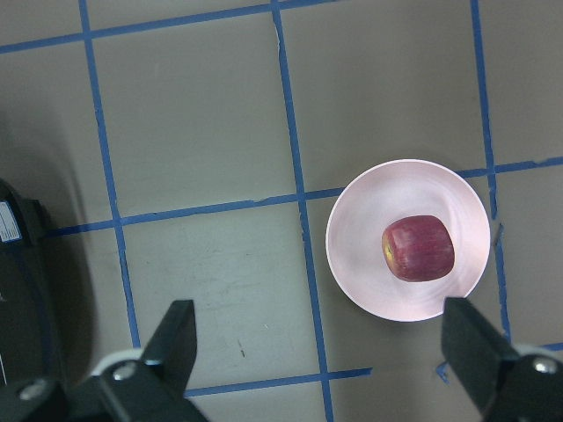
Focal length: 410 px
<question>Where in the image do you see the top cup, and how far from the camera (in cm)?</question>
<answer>I can't spot any top cup.</answer>
<question>Camera distance of point 516,179? Reply in plain English.</question>
<answer>Measured from the camera, point 516,179 is 51.4 cm away.</answer>
<question>Is there a wide pale pink plate in this image? Write 1 for yes and 0 for no.</question>
<answer>1</answer>
